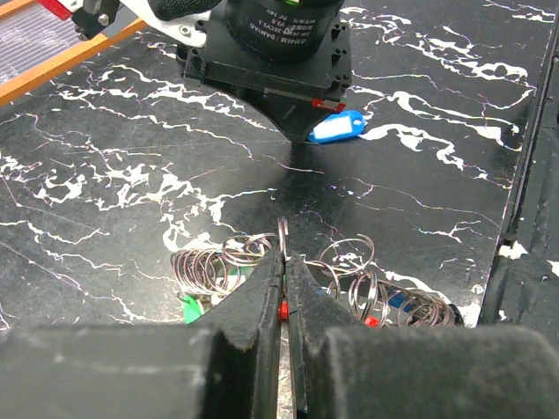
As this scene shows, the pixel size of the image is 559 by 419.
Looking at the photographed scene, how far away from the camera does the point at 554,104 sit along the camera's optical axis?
0.992ft

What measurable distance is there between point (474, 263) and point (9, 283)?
32.3 cm

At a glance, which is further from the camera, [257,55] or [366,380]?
[257,55]

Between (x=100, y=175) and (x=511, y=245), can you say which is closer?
(x=511, y=245)

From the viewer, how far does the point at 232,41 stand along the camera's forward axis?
0.20 m

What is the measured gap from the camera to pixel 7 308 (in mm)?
266

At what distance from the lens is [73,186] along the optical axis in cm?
32.2

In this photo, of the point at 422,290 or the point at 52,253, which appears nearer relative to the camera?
the point at 422,290

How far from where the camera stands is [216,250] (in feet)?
0.88

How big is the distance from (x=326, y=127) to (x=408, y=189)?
0.285ft

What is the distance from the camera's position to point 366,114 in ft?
1.05

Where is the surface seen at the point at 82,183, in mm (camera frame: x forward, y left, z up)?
(322, 165, 22)

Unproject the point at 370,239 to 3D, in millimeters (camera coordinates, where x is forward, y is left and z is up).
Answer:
(257, -62, -21)

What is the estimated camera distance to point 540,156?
0.28 m

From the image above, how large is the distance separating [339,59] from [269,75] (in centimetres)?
5.0

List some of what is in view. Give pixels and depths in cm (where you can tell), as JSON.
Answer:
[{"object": "keys", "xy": [364, 290], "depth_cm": 23.8}, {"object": "keyring", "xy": [283, 229]}]

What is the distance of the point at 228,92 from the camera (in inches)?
9.40

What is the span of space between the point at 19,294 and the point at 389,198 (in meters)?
0.27
